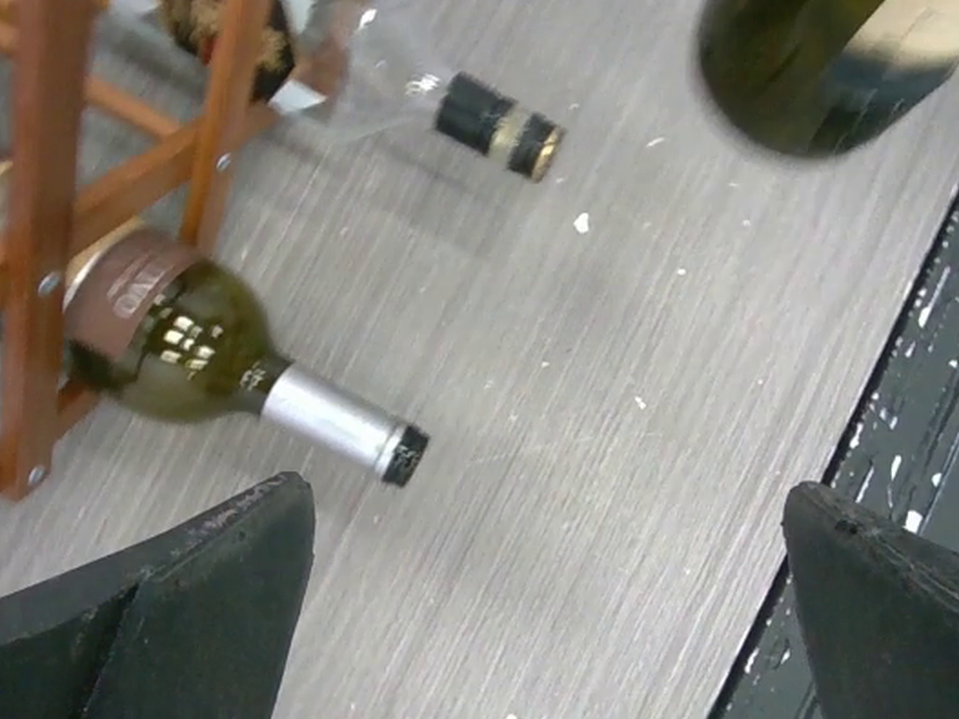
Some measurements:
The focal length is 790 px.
Pulling a string tight with the label at (142, 261) as the anchor and the green wine bottle at (839, 31) as the far end, which way does it stretch in the image, right or left?
right

After applying np.flipud to the image, which would appear higher, the label at (142, 261) or the green wine bottle at (839, 31)?
the label

Of the two upright gridlines in a rule-of-thirds overlay, which one, right or left, is closer to the label at (142, 261)?
left

Applying a synthetic depth-of-field filter focused right near the lens, which would lose less detail, the green wine bottle at (839, 31) or the label at (142, 261)?
the green wine bottle

Would a depth camera at this viewpoint give the green wine bottle at (839, 31) a greater depth reading than the label at (142, 261)?
no

